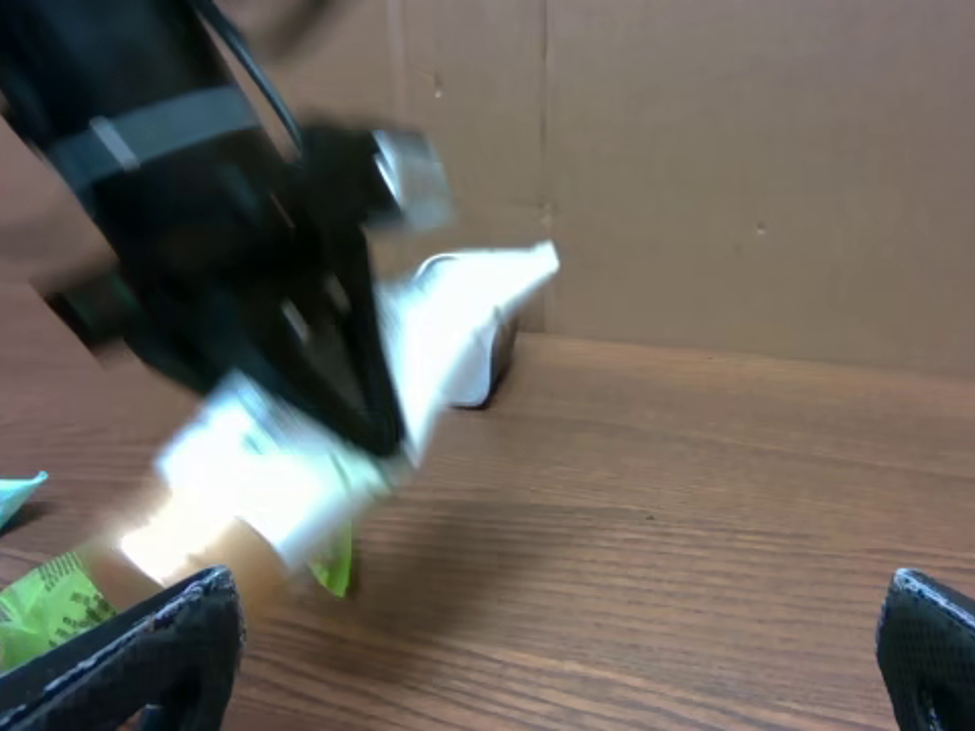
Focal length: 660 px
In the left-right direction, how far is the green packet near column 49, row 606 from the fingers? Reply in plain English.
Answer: The side-to-side move that centers the gripper on the green packet near column 49, row 606 is 8.6 inches left.
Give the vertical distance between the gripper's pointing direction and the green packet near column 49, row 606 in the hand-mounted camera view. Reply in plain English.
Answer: In the tool frame, the up-or-down offset from the tool line to the green packet near column 49, row 606 is 5.5 inches down.
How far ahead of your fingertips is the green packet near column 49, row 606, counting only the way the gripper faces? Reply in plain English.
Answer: The green packet near column 49, row 606 lies ahead of the gripper tips, along the gripper axis, by 5.4 inches.
